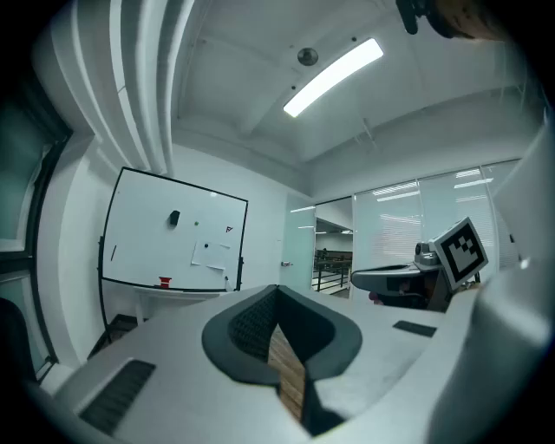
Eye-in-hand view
From the viewpoint of this photo, the spot at (157, 229) is 0.82m away.
Between the spot at (311, 149) and the spot at (250, 229), the greater distance from the camera belongs to the spot at (311, 149).
The distance between the lens and the spot at (199, 125) is 1.71m.
The spot at (291, 103) lies at a distance from the spot at (199, 125) of about 1.59m.
The spot at (169, 198) appears at a camera distance of 0.89m.
From the lens, the spot at (191, 134) is about 1.63m away.
The distance of the spot at (169, 198) from the spot at (250, 229) is about 1.29m.
